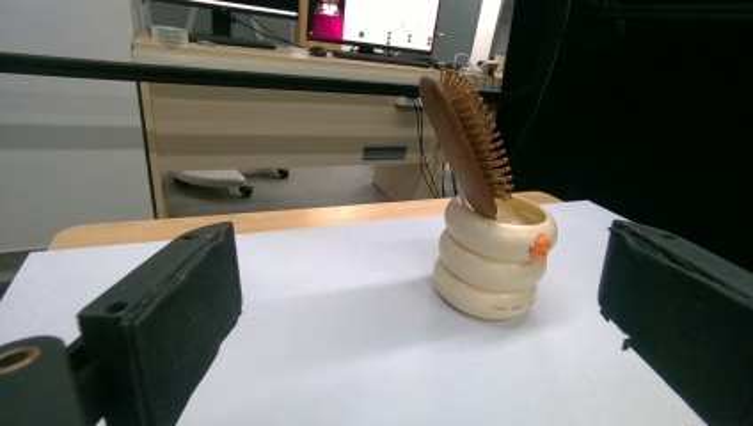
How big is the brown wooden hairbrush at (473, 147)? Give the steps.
Real size ≈ 10.9 cm
Edges: (441, 73), (495, 196)
Size in pixels = sqrt((495 - 441)^2 + (196 - 73)^2) = 134 px
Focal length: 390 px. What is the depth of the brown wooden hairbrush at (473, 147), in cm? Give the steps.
Depth = focal length * real size / size in pixels = 390 * 10.9 / 134 = 31.7 cm
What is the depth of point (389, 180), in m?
2.169
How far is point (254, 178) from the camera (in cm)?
218.8
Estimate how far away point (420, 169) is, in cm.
185.5
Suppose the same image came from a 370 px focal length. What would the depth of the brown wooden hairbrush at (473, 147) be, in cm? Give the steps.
Depth = focal length * real size / size in pixels = 370 * 10.9 / 134 = 30.1 cm
